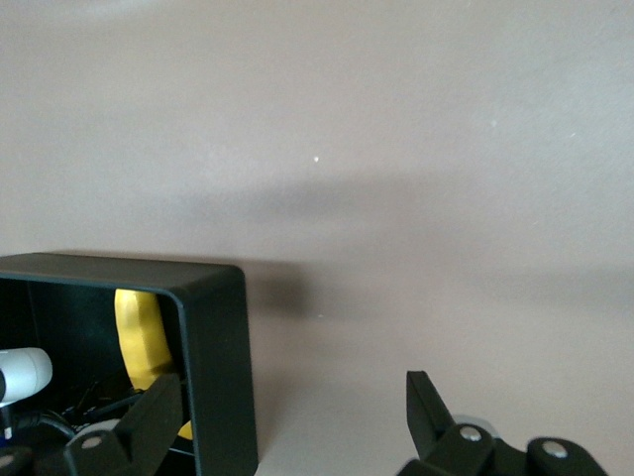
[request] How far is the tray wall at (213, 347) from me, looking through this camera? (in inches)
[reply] about 12.0 inches
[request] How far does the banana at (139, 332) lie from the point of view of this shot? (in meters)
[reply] about 0.370 meters
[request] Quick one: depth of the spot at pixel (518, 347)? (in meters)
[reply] about 0.291 meters
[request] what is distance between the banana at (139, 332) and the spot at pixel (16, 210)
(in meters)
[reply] about 0.240 meters
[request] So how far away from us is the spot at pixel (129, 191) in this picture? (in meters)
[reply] about 0.390 meters
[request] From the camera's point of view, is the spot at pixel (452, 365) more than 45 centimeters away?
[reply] no
